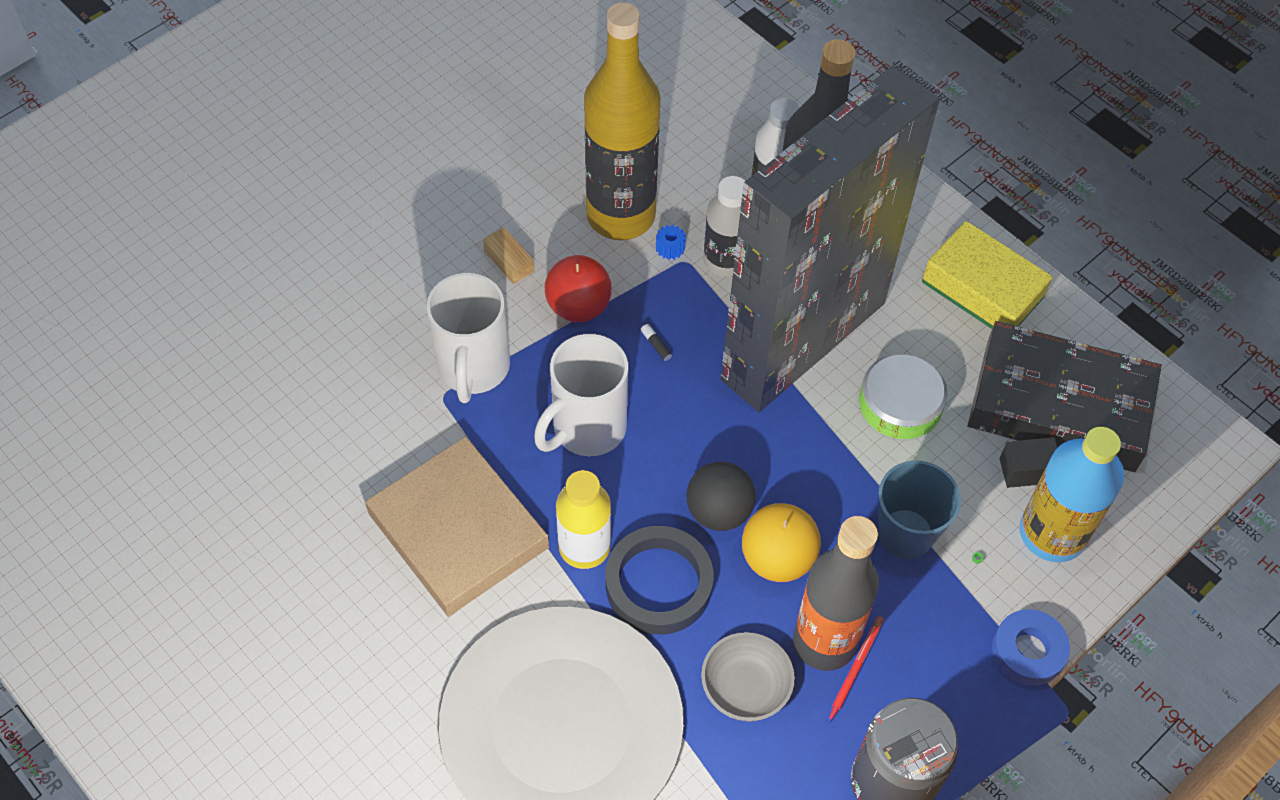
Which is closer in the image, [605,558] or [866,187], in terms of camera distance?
[866,187]

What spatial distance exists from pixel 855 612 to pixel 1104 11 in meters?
1.731

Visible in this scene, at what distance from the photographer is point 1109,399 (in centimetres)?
156.8

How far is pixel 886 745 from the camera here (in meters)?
1.297

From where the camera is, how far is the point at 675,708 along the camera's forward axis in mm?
1423

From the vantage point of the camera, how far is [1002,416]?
1.560 meters

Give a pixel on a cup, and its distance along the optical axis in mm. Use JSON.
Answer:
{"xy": [915, 507], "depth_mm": 1534}

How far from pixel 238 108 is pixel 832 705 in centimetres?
94.4

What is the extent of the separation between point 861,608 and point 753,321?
29.9cm

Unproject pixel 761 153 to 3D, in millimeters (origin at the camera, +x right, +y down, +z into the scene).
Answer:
(126, -255, 1633)

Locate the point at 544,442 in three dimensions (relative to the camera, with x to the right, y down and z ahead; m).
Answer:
(-0.092, 0.041, 1.514)

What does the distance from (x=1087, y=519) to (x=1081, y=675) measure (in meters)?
0.735

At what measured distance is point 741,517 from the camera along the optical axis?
1492 mm

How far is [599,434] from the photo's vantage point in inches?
60.43

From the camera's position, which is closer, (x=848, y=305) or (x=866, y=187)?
(x=866, y=187)

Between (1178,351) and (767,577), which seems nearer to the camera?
(767,577)

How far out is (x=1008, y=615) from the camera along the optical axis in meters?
1.471

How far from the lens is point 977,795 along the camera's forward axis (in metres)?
2.021
